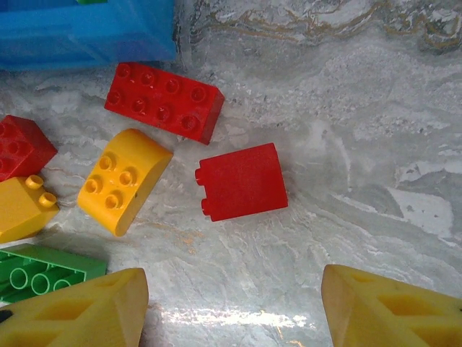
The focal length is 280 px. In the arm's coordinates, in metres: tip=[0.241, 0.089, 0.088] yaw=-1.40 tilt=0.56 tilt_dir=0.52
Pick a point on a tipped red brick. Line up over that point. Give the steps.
Tipped red brick: at (242, 182)
Spot straight below the gripper: (260, 243)
Offset right in the image ≈ -0.004 m
Offset up in the image ≈ 0.035 m
Image right, in the arm's axes = (cos(yaw), sin(yaw)) = (cos(-1.40), sin(-1.40)) = (0.170, -0.985)
Image up, in the arm's axes = (-sin(yaw), cos(yaw)) = (0.985, 0.170)
Move = offset right · image right + offset up · image up = -0.004 · (0.170, -0.985) + 0.035 · (0.985, 0.170) = (0.034, 0.010) m
Target = tip + move = (0.241, 0.089) + (0.034, 0.010) = (0.275, 0.099) m
Length of the move = √(0.034² + 0.010²) = 0.035 m
Lined up before moving (within 0.02 m)? 0.035 ≥ 0.02, so no
